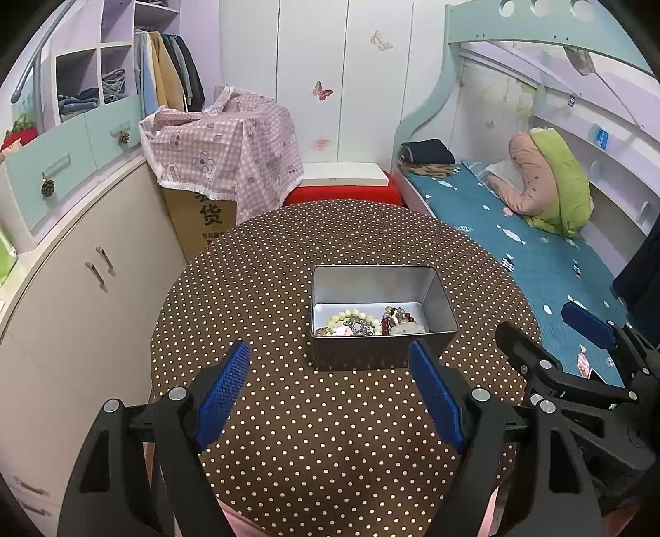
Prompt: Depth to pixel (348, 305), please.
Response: I'd say 33.0 centimeters.

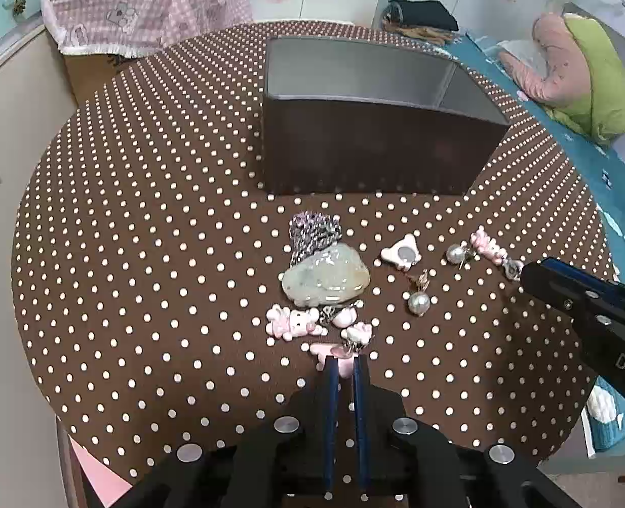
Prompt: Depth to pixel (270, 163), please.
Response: I'd say 17.0 centimeters.

